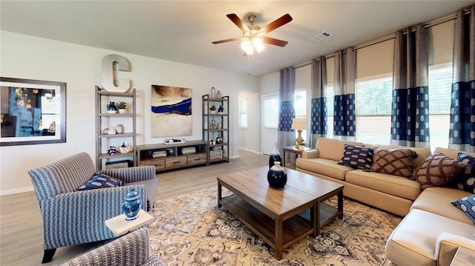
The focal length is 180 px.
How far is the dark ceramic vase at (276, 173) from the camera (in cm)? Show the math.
Opposite edges: (277, 161), (277, 188)
Physical span ≈ 31.9 cm
Apparent span = 188 - 161 = 27 px
Depth = focal length · physical span / apparent span = 180 · 31.9 / 27 = 212.7 cm
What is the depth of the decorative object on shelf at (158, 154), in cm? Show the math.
Opposite edges: (151, 155), (167, 153)
Physical span ≈ 36.1 cm
Apparent span = √((167 - 151)² + (155 - 153)²) = 16 px
Depth = focal length · physical span / apparent span = 180 · 36.1 / 16 = 406.1 cm
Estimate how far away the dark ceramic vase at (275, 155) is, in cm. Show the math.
Opposite edges: (273, 142), (273, 165)
Physical span ≈ 32.1 cm
Apparent span = 165 - 142 = 23 px
Depth = focal length · physical span / apparent span = 180 · 32.1 / 23 = 251.2 cm
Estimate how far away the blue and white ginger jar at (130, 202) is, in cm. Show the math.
Opposite edges: (136, 189), (126, 220)
Physical span ≈ 19.7 cm
Apparent span = √((136 - 126)² + (220 - 189)²) = 33 px
Depth = focal length · physical span / apparent span = 180 · 19.7 / 33 = 107.5 cm
